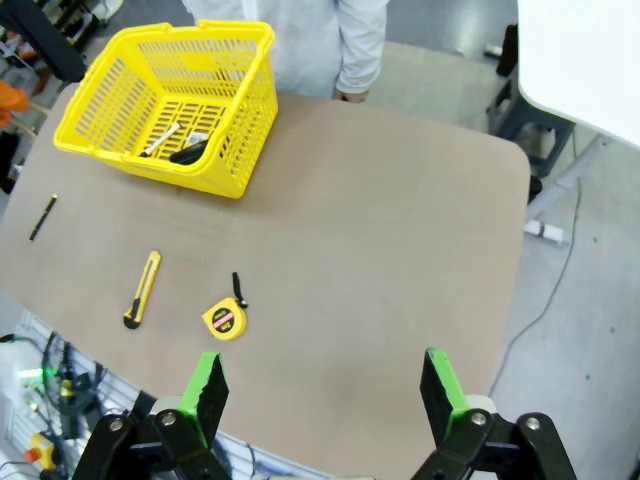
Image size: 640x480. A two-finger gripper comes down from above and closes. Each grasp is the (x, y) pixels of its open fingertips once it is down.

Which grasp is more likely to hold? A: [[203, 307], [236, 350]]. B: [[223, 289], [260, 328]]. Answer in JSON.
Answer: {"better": "A", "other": "slips"}

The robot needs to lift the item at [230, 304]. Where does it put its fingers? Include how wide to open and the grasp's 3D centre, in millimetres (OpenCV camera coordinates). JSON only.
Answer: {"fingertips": [[228, 346], [235, 294]], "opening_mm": 83, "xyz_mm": [-137, 110, 547]}

